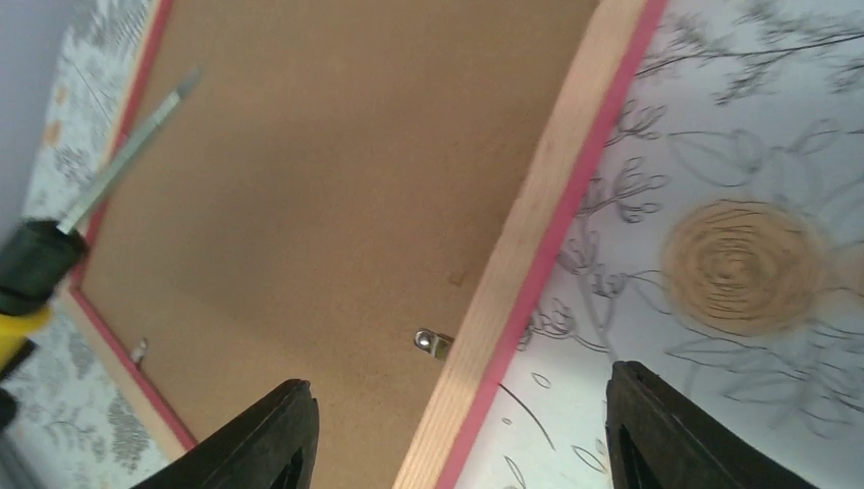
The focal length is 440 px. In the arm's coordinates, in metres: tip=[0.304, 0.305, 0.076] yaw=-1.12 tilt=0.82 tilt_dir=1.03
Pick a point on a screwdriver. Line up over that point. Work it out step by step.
Screwdriver: pixel (43, 250)
Where the gripper would land: (541, 381)
Offset right in the picture ≈ -0.068 m
Offset up in the picture ≈ 0.033 m
Picture right, in the arm's axes = (cos(yaw), sin(yaw)) = (cos(-1.12), sin(-1.12)) = (0.436, -0.900)
Picture up, in the arm's axes = (-sin(yaw), cos(yaw)) = (0.900, 0.436)
Move = offset right * picture right + offset up * picture up = -0.068 * (0.436, -0.900) + 0.033 * (0.900, 0.436) = (0.000, 0.076) m
Goal = tip + move = (0.304, 0.305) + (0.000, 0.076) = (0.304, 0.381) m
Length of the move = sqrt(0.000^2 + 0.076^2) = 0.076 m
Lined up already (within 0.02 m)? 0.076 >= 0.02, so no
